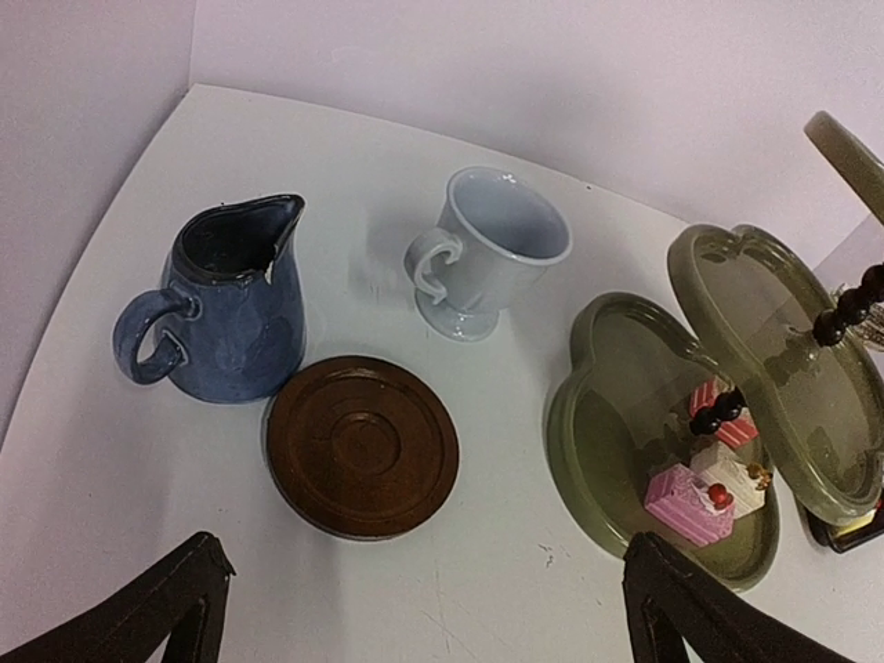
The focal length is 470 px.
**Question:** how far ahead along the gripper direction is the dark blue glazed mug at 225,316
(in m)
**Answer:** 0.127 metres.

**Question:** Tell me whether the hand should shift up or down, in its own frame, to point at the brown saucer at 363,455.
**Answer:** Down.

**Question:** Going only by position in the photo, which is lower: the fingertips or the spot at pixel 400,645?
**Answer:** The spot at pixel 400,645.

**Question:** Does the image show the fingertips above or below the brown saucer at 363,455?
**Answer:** Below.

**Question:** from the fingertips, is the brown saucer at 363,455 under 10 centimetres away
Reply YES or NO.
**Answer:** NO.

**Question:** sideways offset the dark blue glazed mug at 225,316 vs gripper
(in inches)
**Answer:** 3.8 inches to the left.

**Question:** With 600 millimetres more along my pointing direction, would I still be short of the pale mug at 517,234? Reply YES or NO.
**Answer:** NO.

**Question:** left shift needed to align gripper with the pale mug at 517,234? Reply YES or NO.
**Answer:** NO.

